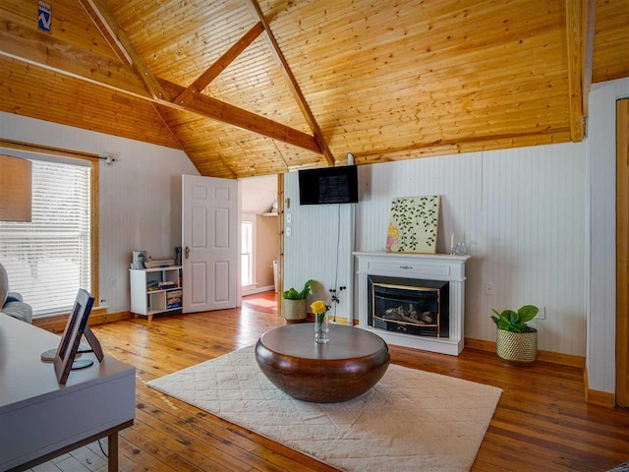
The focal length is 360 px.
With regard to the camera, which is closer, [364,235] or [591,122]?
[591,122]

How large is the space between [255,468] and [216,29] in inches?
162

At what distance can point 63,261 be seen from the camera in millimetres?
4738

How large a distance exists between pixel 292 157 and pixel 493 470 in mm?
4375

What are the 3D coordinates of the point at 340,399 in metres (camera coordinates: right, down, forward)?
(0.18, 1.14, 2.53)

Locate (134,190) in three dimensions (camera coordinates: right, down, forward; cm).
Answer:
(-268, -68, 543)

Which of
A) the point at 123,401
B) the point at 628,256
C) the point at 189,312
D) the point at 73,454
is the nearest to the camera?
the point at 123,401

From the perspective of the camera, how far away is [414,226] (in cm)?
438

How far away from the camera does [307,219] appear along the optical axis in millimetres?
5324

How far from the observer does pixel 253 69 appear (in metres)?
4.34

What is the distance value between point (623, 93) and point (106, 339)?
17.9 ft

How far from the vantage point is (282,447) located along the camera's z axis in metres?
2.17

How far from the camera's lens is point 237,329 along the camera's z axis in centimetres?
473

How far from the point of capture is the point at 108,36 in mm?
4250

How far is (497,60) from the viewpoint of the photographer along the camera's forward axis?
326 cm

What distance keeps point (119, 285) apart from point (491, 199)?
5.07m

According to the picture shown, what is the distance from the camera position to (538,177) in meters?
3.71

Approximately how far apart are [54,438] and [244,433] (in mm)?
1344

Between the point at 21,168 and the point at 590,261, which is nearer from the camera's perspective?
the point at 21,168

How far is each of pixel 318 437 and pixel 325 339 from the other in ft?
2.49

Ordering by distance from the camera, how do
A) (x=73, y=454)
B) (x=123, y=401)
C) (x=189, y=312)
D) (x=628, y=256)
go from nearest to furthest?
(x=123, y=401)
(x=73, y=454)
(x=628, y=256)
(x=189, y=312)

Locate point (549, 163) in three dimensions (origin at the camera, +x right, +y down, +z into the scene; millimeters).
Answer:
(2358, -724, 3656)
